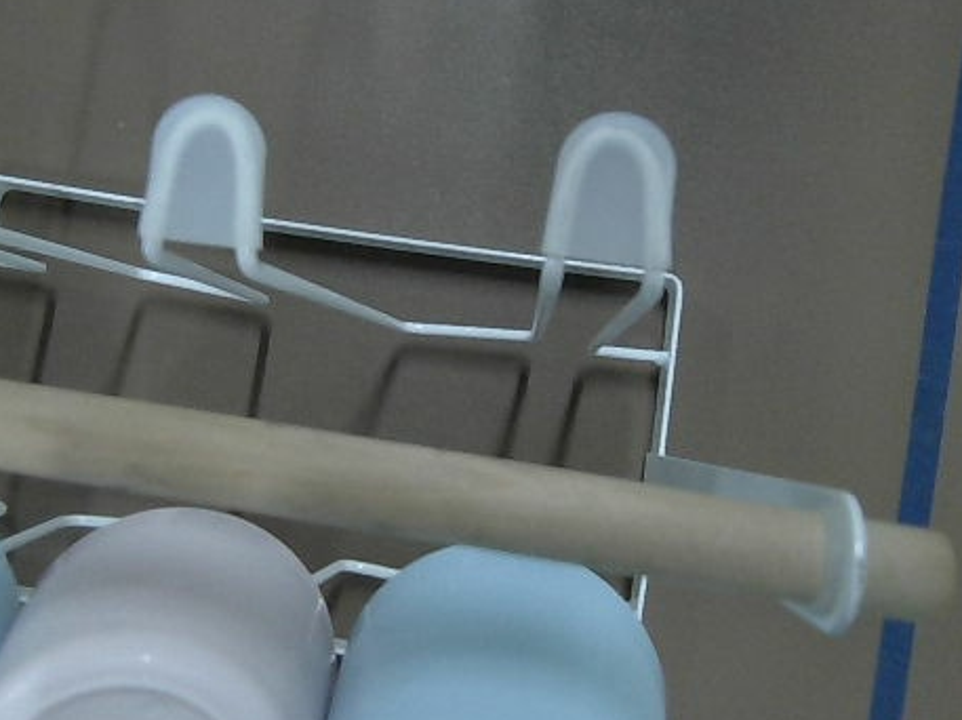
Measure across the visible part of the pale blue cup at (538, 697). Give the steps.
Physical size ≈ 6.3 cm
Edge pixels: (335, 697), (662, 697)
Apparent size = 662 - 335 = 327 px
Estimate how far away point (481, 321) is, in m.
0.32
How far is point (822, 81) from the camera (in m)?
0.32
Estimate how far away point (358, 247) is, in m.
0.32
